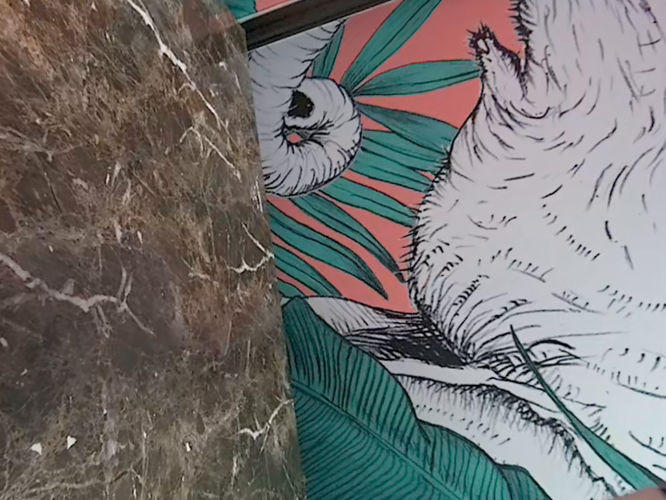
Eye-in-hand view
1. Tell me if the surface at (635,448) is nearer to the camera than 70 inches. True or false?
True
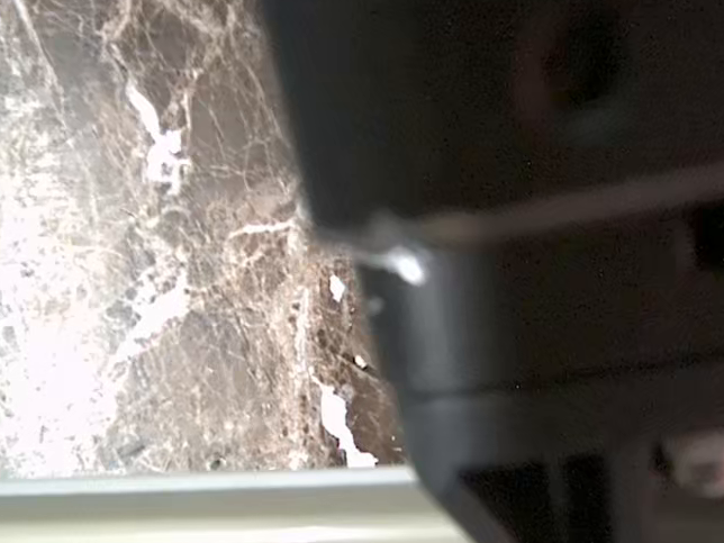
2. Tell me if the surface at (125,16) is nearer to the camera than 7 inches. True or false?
False
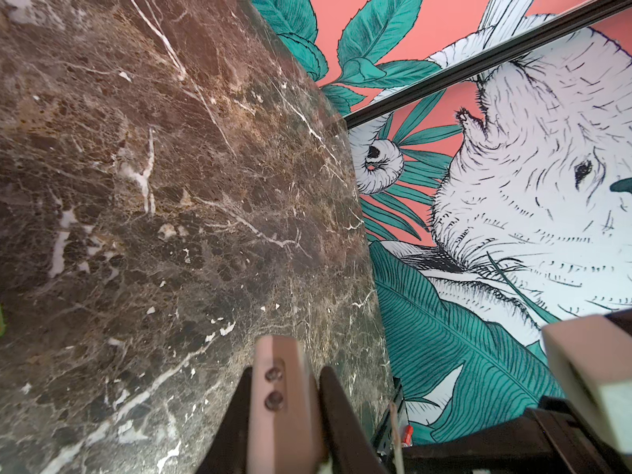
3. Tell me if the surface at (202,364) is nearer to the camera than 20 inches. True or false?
True
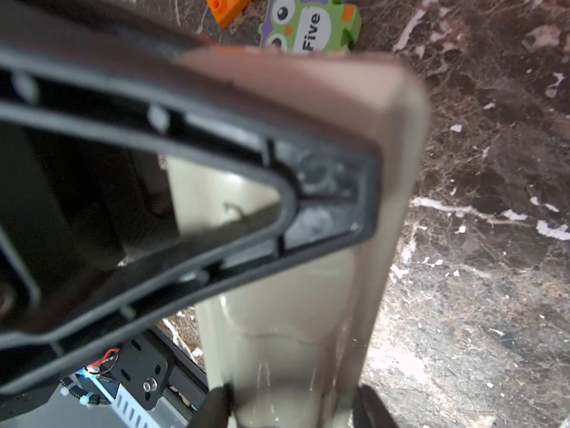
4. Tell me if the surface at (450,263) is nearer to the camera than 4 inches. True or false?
False
